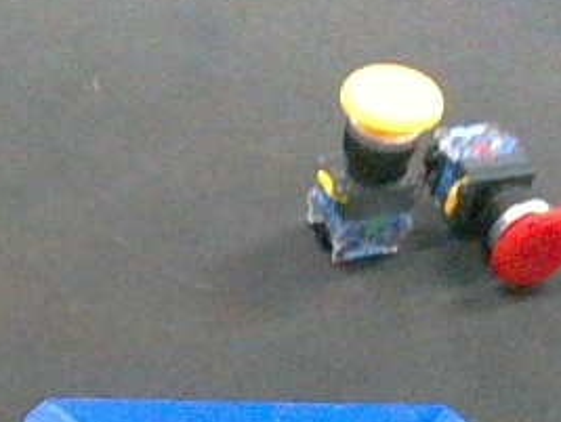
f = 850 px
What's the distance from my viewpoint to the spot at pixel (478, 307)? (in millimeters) The depth is 378 millimeters.
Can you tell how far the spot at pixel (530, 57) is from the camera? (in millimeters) It's 562 millimeters away.
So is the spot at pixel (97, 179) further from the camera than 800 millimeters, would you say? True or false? false
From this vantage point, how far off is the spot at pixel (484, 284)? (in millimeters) The depth is 389 millimeters.
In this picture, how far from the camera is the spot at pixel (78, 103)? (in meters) It's about 0.470 meters away.
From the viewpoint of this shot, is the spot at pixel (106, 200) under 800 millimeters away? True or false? true
